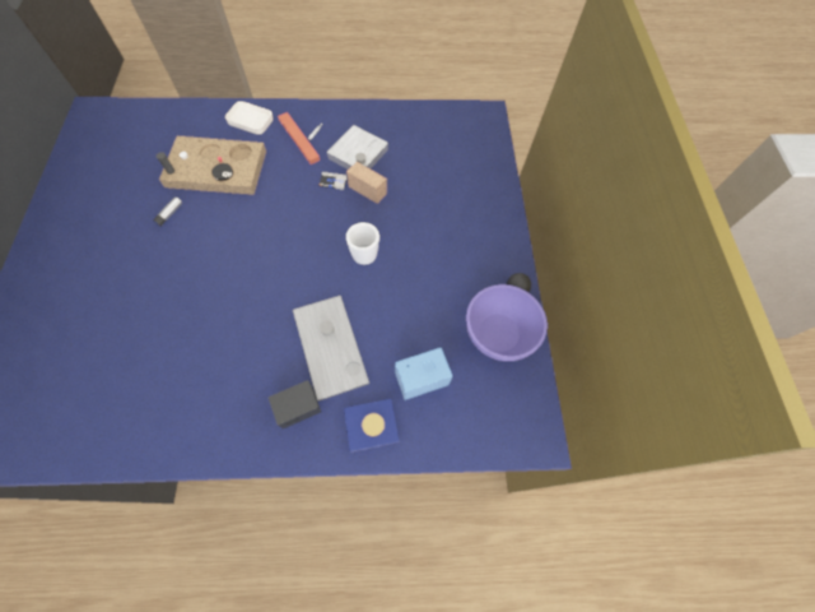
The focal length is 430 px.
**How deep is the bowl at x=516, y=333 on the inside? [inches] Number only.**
2.2

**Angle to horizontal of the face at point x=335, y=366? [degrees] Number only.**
0

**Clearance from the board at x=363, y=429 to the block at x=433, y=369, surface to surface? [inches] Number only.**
0.9

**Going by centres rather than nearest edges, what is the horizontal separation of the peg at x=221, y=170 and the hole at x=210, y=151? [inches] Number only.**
2.8

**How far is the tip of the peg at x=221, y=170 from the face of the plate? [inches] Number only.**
0.3

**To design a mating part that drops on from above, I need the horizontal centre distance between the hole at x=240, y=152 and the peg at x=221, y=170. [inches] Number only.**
2.6

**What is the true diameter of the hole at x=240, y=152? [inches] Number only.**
1.9

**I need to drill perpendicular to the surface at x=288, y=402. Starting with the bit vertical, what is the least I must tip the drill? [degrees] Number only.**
0

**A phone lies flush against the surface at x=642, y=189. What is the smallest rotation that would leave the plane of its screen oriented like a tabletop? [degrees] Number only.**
90

